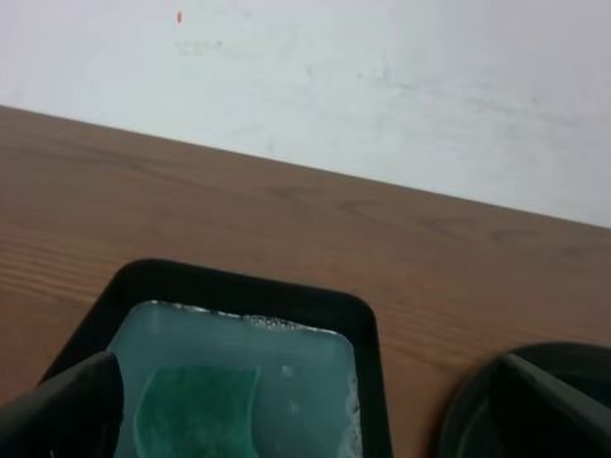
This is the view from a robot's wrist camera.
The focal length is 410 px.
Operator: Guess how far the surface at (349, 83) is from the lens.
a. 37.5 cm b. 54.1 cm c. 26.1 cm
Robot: b
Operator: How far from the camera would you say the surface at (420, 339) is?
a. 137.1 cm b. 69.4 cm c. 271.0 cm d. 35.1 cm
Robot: d
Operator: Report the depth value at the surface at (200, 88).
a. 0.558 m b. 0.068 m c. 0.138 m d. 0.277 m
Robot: a
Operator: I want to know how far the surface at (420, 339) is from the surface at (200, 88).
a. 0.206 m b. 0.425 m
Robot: b
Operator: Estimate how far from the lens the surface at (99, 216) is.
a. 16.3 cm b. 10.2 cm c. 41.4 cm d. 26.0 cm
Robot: c
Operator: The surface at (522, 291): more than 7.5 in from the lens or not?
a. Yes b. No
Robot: a
